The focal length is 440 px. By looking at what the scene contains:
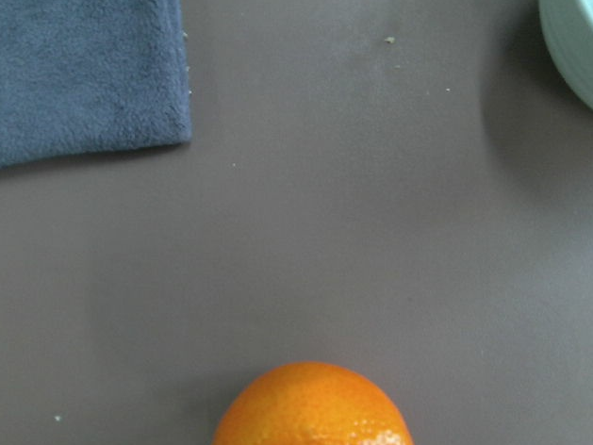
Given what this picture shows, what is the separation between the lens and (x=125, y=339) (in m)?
0.188

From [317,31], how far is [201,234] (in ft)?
0.360

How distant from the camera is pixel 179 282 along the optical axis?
0.191m

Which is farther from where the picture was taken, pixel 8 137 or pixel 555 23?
pixel 8 137

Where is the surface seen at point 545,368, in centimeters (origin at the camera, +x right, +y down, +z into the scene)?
(10.4, 6.1, 18.2)

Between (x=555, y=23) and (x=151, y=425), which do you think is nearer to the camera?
(x=555, y=23)

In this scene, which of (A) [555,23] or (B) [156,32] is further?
(B) [156,32]

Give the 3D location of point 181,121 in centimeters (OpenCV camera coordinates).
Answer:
(-5.0, -4.4, 19.1)

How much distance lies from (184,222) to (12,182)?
8.2 centimetres

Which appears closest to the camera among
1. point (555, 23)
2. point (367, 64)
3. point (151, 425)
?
point (555, 23)

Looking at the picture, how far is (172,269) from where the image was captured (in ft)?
0.629

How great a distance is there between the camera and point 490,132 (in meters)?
0.197

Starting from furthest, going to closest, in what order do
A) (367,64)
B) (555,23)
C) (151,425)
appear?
1. (367,64)
2. (151,425)
3. (555,23)

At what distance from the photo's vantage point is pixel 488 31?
0.204 metres

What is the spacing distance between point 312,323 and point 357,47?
0.129 metres

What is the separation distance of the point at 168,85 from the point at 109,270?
85mm

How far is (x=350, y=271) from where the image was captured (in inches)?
7.47

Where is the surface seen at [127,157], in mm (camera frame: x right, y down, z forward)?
(-77, -30, 200)

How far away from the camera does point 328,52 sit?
0.672ft

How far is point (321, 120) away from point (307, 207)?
0.136 ft

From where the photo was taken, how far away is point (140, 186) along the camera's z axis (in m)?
0.197

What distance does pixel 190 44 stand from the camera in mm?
207

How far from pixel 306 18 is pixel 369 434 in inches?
7.05
